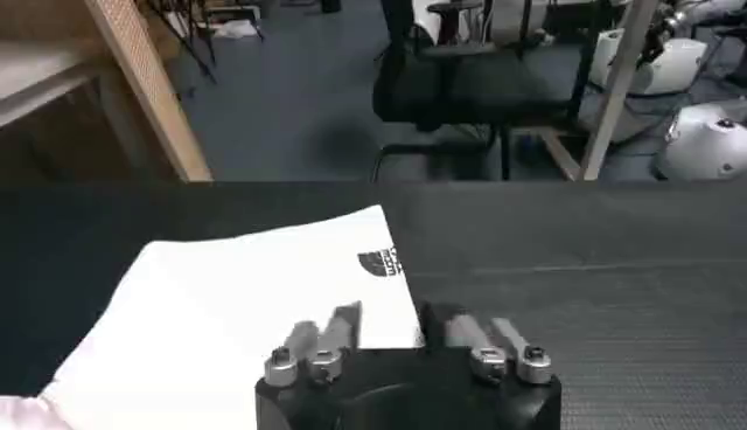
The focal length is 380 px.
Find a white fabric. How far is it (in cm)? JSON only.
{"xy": [161, 370], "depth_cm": 19.9}
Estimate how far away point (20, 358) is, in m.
0.21
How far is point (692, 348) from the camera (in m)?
0.18
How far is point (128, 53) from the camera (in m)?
0.80
